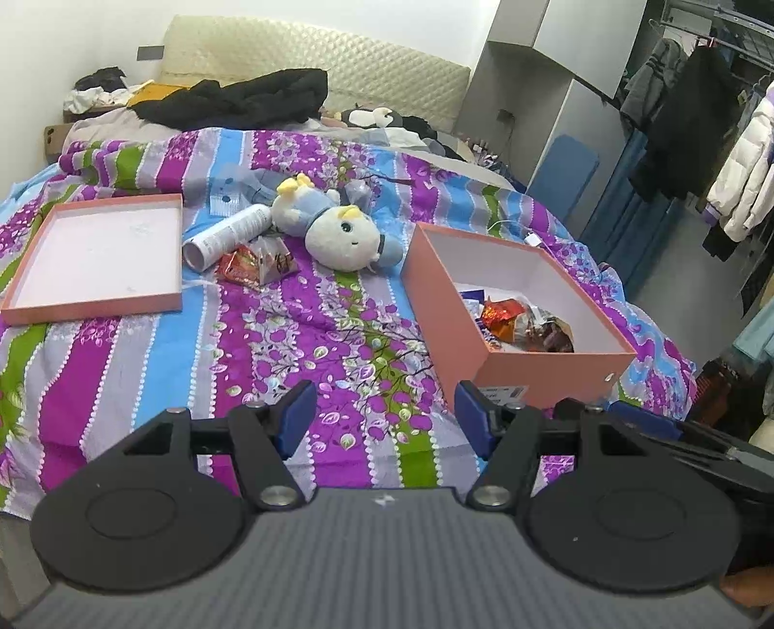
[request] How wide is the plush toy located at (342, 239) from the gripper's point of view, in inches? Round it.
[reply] Roughly 5 inches.
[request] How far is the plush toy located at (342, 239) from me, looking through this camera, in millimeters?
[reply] The plush toy located at (342, 239) sits about 609 millimeters away.
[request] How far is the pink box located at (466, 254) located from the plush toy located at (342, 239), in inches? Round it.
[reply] Approximately 10 inches.
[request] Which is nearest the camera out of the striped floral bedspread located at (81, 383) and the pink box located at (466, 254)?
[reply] Looks like the striped floral bedspread.
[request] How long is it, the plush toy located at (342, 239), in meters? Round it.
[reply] around 0.24 meters
